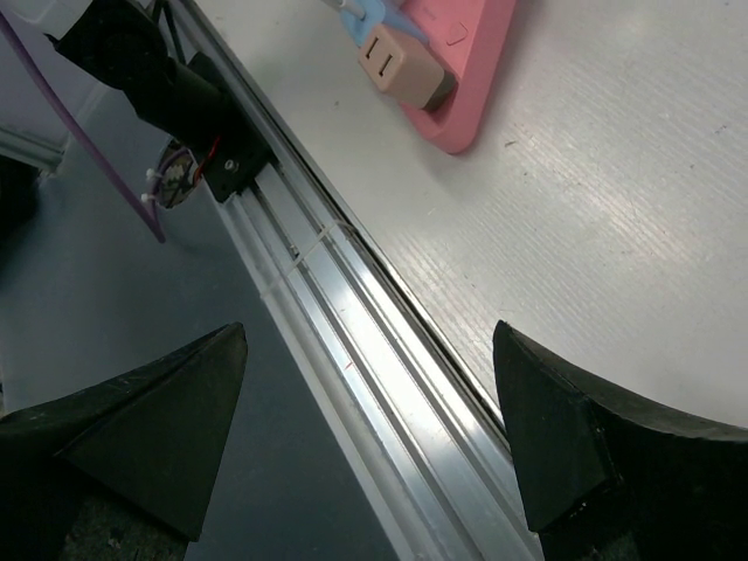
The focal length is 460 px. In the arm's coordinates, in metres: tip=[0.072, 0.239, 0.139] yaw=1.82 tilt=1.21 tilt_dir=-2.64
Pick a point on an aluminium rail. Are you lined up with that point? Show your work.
Aluminium rail: pixel (387, 351)
Where the gripper would land, going straight down: (508, 363)
Gap right in the image ≈ -0.080 m
Gap up in the image ≈ 0.011 m
Image right, in the arm's axes = (cos(yaw), sin(yaw)) = (cos(1.82), sin(1.82)) = (-0.247, 0.969)
Image up, in the arm's axes = (-sin(yaw), cos(yaw)) = (-0.969, -0.247)
Move = gap right × image right + gap up × image up = -0.080 × (-0.247, 0.969) + 0.011 × (-0.969, -0.247) = (0.009, -0.080) m
Target = tip + move = (0.072, 0.239) + (0.009, -0.080) = (0.081, 0.159) m
Distance to move = √(0.009² + (-0.080)²) = 0.081 m
Lined up (within 0.02 m)? 0.081 ≥ 0.02, so no
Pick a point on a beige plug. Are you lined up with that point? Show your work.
Beige plug: pixel (403, 64)
Where the gripper would land, going straight down: (508, 363)
Gap right in the image ≈ -0.020 m
Gap up in the image ≈ 0.155 m
Image right, in the arm's axes = (cos(yaw), sin(yaw)) = (cos(1.82), sin(1.82)) = (-0.247, 0.969)
Image up, in the arm's axes = (-sin(yaw), cos(yaw)) = (-0.969, -0.247)
Move = gap right × image right + gap up × image up = -0.020 × (-0.247, 0.969) + 0.155 × (-0.969, -0.247) = (-0.145, -0.058) m
Target = tip + move = (0.072, 0.239) + (-0.145, -0.058) = (-0.073, 0.181) m
Distance to move = √((-0.145)² + (-0.058)²) = 0.156 m
Lined up (within 0.02 m)? 0.156 ≥ 0.02, so no
